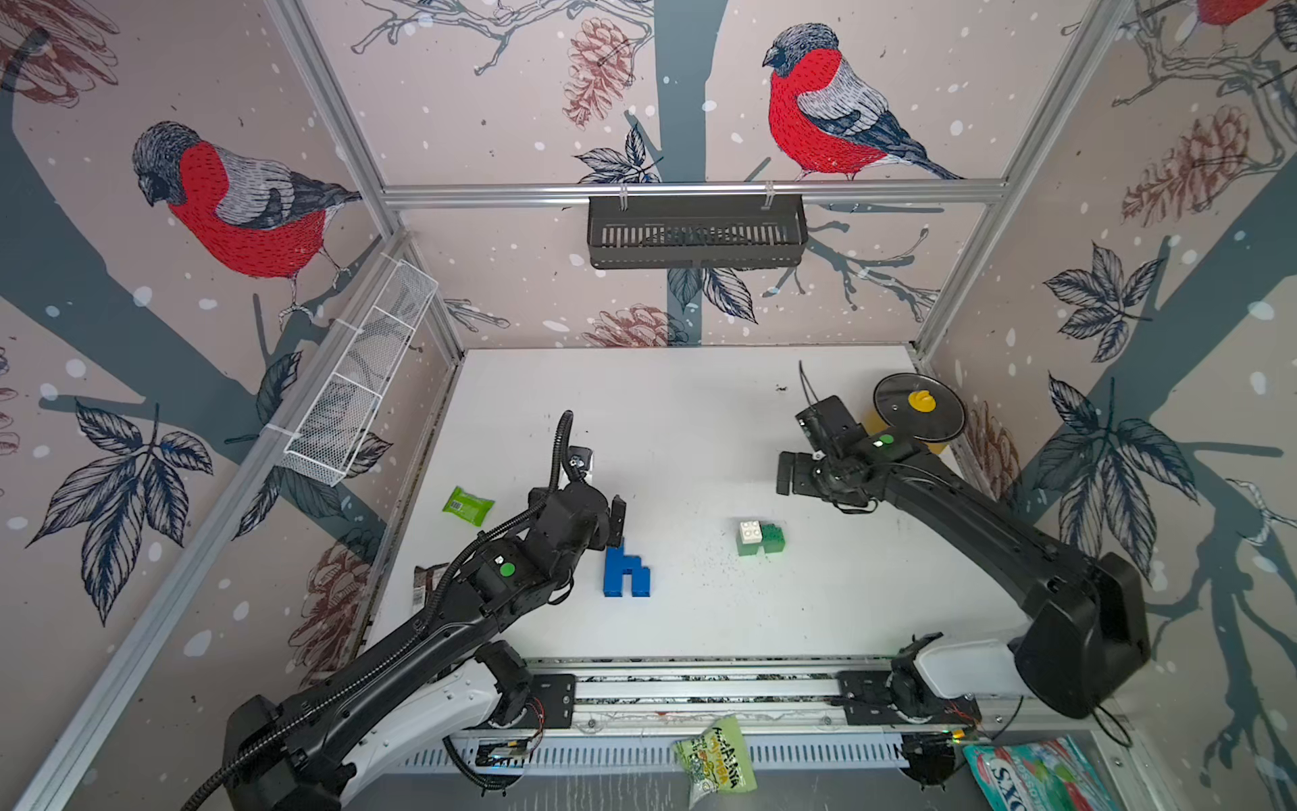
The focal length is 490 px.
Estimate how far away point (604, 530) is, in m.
0.582
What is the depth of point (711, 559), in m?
0.893
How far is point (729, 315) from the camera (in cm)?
121.0
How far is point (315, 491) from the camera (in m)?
0.800
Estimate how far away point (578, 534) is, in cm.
56.9
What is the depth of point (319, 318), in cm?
81.9
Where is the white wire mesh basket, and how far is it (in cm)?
(322, 449), 72.9 cm
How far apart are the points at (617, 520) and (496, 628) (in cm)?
22.8
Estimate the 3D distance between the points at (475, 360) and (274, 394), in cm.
52.5
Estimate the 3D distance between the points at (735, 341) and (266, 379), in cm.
94.4
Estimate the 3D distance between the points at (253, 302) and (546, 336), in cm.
61.8
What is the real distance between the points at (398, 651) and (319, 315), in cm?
61.3
